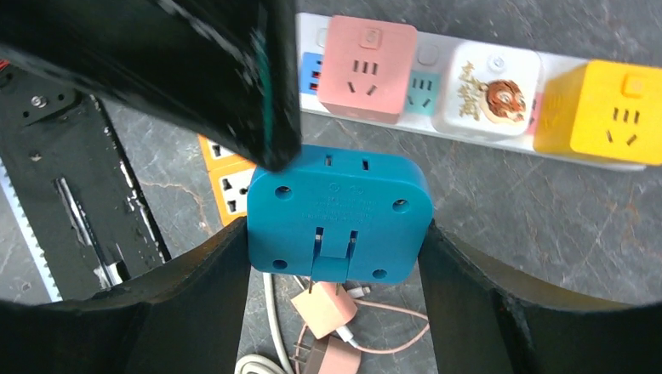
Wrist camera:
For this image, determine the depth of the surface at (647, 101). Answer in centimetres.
around 22.2 cm
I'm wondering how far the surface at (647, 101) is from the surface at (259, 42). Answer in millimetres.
around 255 mm
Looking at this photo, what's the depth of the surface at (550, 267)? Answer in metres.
around 0.321 m
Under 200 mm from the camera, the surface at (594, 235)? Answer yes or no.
no
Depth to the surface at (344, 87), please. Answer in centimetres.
around 24.4 cm
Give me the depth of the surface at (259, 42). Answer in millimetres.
around 85 mm
